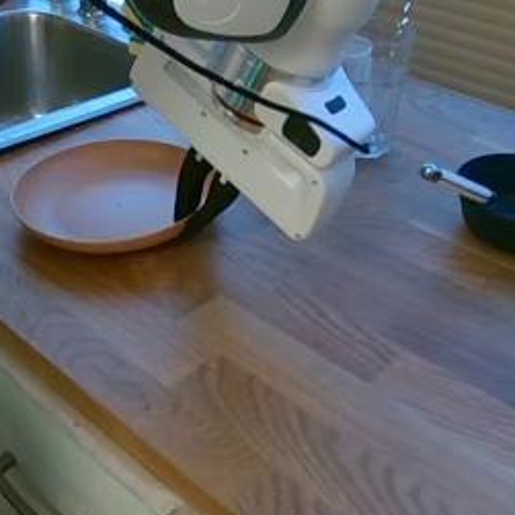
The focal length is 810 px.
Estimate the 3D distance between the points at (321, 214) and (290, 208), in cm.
2.9
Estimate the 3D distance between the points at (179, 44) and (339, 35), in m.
0.14
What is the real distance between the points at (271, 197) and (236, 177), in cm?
3.4
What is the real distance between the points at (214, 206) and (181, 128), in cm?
7.0
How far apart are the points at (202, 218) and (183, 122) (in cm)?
8.7
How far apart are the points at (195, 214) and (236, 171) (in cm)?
7.5
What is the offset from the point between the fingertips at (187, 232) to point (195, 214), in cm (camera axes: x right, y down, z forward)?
0.8, -1.6, -3.2
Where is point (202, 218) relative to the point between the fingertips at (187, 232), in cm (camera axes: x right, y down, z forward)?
1.4, -1.3, -3.5
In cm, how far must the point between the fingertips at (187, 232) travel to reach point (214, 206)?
6.0
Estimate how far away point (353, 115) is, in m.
0.57
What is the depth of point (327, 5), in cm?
49.5
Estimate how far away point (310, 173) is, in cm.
56.3
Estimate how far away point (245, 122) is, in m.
0.58
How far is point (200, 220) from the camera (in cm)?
67.6
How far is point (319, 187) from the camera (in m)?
0.56
